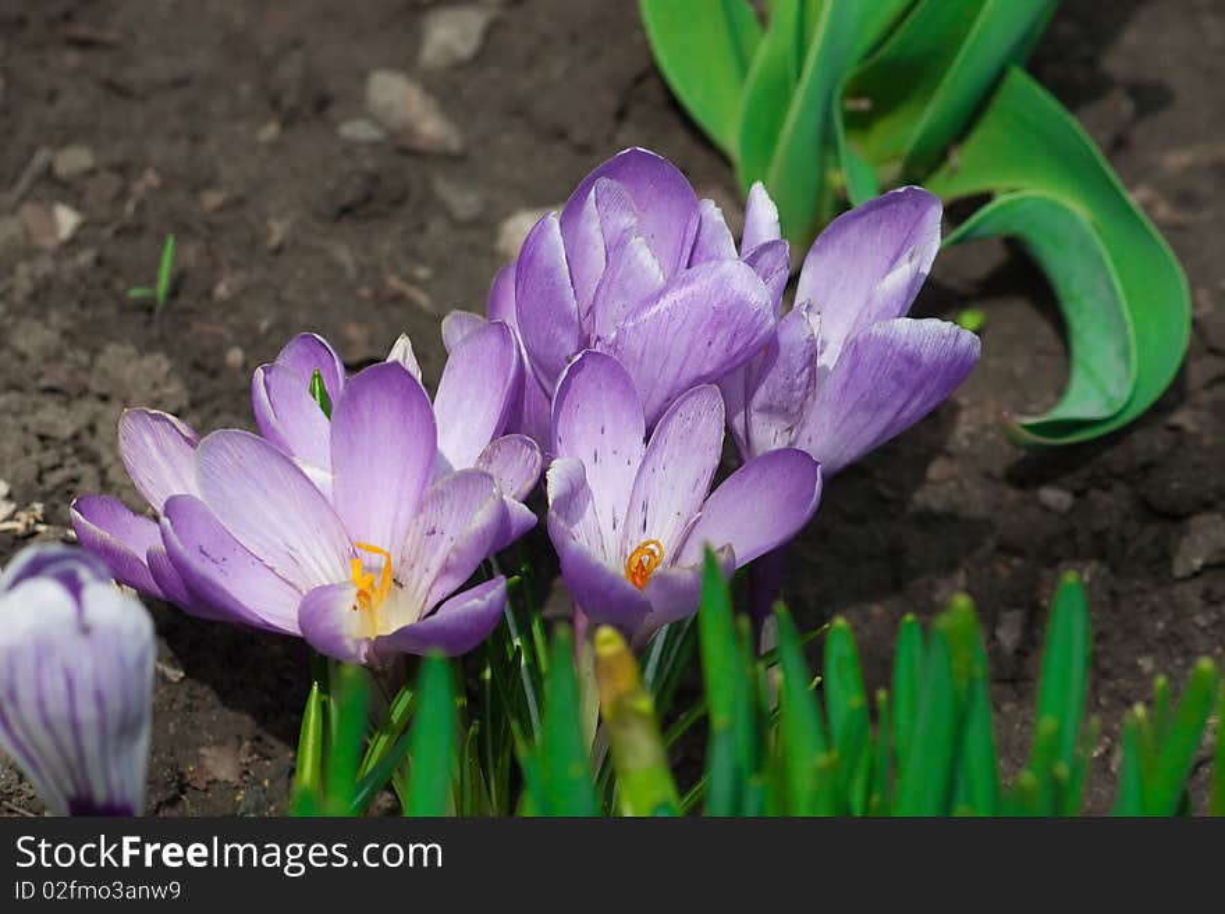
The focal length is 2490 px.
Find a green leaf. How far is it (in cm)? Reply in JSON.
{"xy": [1080, 266], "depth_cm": 54.4}
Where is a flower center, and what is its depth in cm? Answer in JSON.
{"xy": [369, 582], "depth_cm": 40.5}
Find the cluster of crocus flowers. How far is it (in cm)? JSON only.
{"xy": [334, 501], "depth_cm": 41.2}
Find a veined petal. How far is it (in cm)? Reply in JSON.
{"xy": [382, 457], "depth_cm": 40.4}
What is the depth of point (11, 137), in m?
0.596
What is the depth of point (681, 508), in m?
0.414
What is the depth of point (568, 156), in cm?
61.4
